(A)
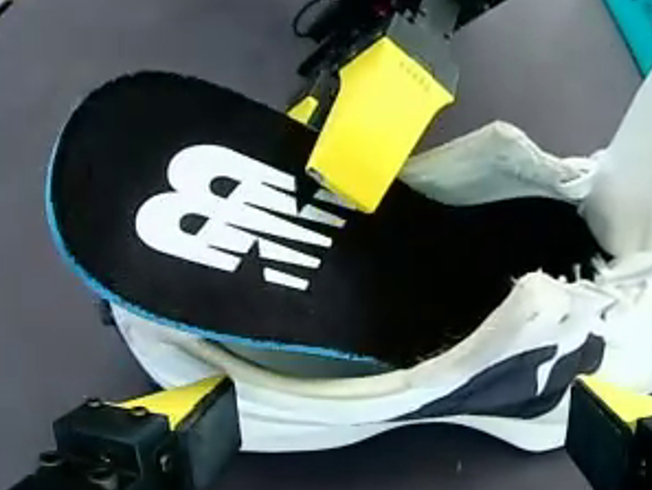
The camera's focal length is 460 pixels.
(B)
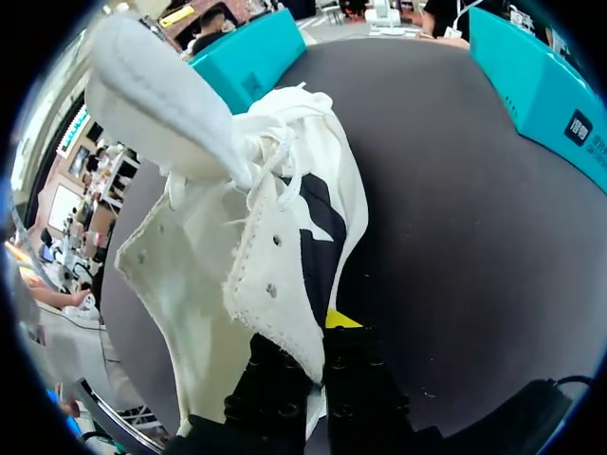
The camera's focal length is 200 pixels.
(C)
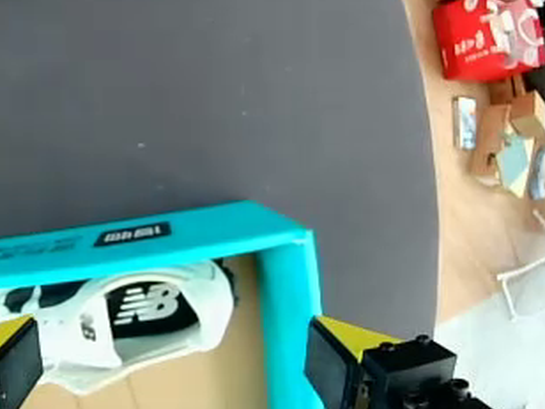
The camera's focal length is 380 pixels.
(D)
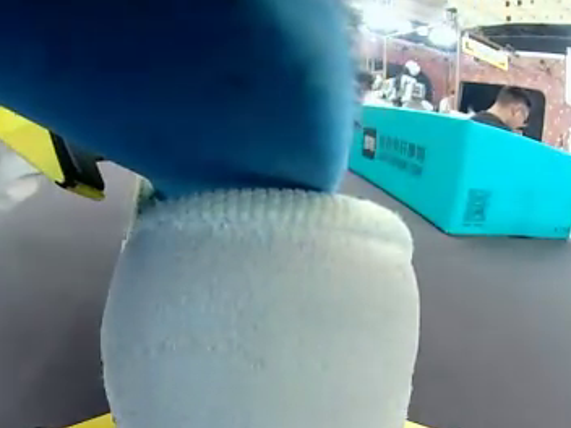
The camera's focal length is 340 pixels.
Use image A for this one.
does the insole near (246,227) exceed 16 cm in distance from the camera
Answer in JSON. {"result": false}
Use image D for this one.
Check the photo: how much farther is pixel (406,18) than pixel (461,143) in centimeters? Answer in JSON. {"result_cm": 485}
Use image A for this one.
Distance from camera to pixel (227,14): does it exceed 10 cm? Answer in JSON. {"result": true}
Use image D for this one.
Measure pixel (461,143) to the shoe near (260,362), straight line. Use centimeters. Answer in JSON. {"result_cm": 39}
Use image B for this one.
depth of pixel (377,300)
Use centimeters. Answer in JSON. {"result_cm": 15}
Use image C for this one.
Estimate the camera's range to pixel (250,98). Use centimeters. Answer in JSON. {"result_cm": 35}
